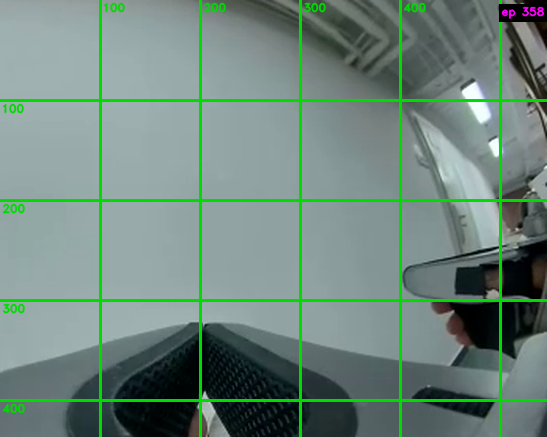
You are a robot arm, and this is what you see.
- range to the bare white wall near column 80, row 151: 437 mm
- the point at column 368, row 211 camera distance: 1075 mm
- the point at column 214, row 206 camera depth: 618 mm
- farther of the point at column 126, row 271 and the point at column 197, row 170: the point at column 197, row 170
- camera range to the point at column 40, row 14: 421 mm
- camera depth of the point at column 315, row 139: 1011 mm
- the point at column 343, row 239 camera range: 905 mm
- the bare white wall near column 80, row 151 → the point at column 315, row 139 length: 877 mm
